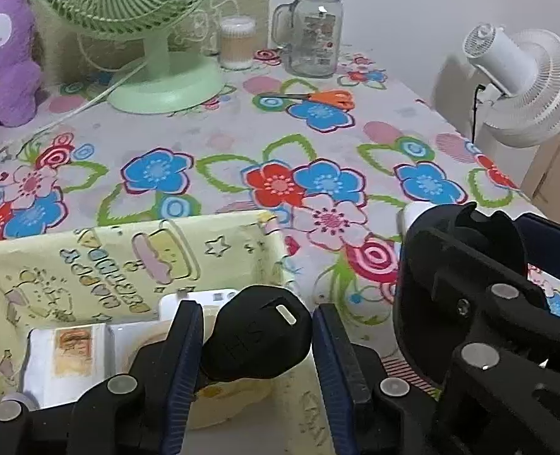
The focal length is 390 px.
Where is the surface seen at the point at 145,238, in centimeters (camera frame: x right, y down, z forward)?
(-7.3, 0.7, 20.4)

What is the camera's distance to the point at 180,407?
0.08 meters

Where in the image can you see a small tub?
(237, 43)

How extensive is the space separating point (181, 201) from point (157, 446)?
0.30 m

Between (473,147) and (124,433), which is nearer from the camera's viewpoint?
(124,433)

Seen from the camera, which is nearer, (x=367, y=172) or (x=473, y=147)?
(x=367, y=172)

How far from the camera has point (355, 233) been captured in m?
0.34

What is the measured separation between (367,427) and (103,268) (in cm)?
18.3

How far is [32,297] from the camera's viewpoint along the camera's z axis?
211 millimetres

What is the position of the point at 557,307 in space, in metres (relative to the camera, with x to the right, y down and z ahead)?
(0.259, 0.076, 0.288)

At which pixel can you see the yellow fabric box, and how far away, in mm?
(124, 251), 205 mm

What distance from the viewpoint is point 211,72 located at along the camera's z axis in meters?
0.51

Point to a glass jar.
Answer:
[316,30]

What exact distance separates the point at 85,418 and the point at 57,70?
62.0cm

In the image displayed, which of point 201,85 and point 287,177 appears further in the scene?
point 201,85

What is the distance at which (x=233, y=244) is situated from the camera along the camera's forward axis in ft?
0.72

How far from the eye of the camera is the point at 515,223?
0.444 ft

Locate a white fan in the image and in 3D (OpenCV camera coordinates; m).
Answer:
(528, 87), at (0.526, -0.284, 0.654)

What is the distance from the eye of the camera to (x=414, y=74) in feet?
2.62

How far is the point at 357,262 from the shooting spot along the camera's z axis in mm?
317

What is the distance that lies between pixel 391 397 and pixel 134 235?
16.5cm
